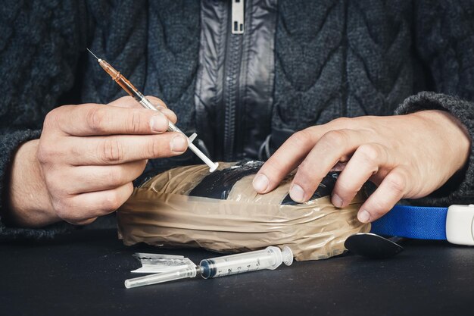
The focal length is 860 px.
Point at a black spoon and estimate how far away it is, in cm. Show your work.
Position in the image: (373, 245)
Opposite edges: (344, 242), (403, 248)
Apparent size = sqrt((403 - 344)^2 + (248 - 242)^2) = 59 px
Real size: about 4.4 cm
Depth = focal length * real size / apparent size = 860 * 4.4 / 59 = 64.1 cm
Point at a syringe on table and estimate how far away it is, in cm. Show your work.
Position in the image: (222, 266)
Opposite edges: (125, 284), (291, 254)
Apparent size = sqrt((291 - 125)^2 + (284 - 254)^2) = 169 px
Real size: about 12.0 cm
Depth = focal length * real size / apparent size = 860 * 12.0 / 169 = 61.1 cm
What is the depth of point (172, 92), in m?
0.91
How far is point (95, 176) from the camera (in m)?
0.66
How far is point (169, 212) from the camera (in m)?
0.69
